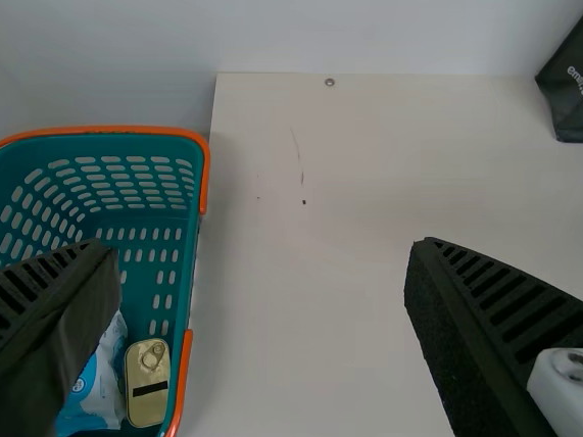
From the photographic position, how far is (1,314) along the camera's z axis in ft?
0.256

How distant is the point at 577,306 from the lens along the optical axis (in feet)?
0.256

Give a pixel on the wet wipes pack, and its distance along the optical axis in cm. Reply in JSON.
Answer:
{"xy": [100, 393], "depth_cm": 47.8}

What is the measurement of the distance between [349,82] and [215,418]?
0.473 meters

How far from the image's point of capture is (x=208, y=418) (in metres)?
0.391

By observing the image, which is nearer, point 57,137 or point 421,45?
point 57,137

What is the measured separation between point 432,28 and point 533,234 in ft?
0.979

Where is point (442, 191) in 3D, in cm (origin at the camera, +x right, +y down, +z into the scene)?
(19.3, -3.5, 50.7)

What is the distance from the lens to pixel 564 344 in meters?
0.071

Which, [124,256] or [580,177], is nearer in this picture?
[580,177]

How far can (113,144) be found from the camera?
1.666 ft

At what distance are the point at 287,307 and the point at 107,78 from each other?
17.44 inches

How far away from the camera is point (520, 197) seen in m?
0.505

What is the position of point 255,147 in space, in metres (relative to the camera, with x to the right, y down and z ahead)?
(-0.048, -0.095, 0.534)

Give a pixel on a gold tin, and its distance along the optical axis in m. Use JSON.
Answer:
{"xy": [148, 382], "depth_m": 0.489}

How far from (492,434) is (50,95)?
73.5 centimetres

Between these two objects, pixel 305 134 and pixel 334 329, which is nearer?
pixel 334 329

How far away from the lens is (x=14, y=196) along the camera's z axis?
19.17 inches

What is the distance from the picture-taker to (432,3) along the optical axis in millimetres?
499

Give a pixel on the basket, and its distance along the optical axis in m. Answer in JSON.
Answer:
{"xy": [96, 131], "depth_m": 0.495}
